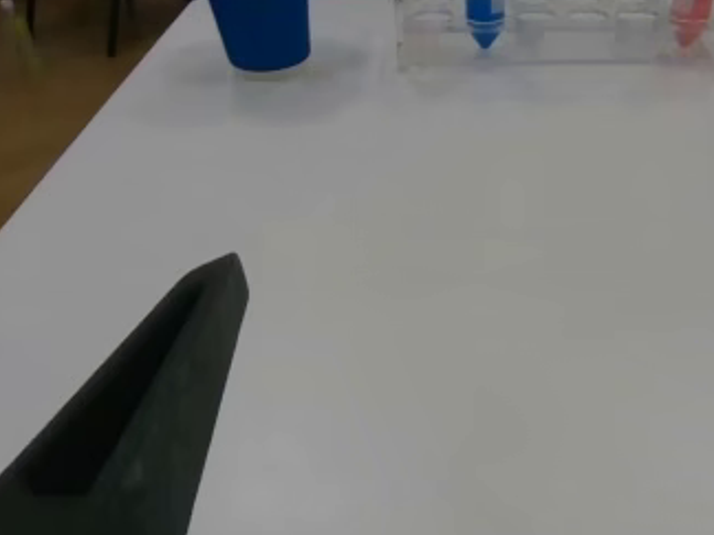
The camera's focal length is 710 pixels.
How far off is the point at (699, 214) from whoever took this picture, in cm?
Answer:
about 36.2 centimeters
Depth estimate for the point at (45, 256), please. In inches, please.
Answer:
about 15.4 inches
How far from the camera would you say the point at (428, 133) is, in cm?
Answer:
about 45.1 centimeters
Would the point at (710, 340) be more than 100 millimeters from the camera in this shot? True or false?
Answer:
true
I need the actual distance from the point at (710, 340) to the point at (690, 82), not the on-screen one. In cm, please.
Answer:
about 25.6 centimeters
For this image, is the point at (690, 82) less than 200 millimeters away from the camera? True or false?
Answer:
false
